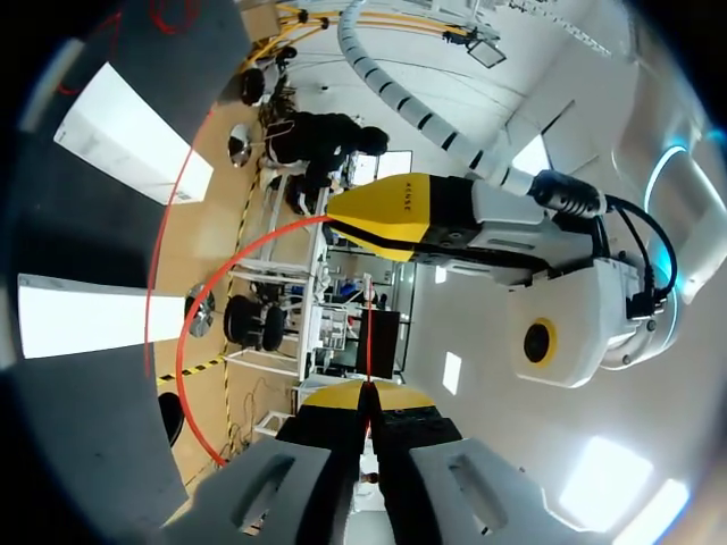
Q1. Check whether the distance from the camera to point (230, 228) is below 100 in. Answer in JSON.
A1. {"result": true}

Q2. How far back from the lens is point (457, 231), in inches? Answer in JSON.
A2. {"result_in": 3.7}

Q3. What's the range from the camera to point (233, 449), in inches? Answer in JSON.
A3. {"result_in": 65.0}

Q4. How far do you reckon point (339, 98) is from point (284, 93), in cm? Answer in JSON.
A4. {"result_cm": 71.0}

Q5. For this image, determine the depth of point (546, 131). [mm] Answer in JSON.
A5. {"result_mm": 1470}

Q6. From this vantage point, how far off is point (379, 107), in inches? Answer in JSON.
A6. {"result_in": 92.7}

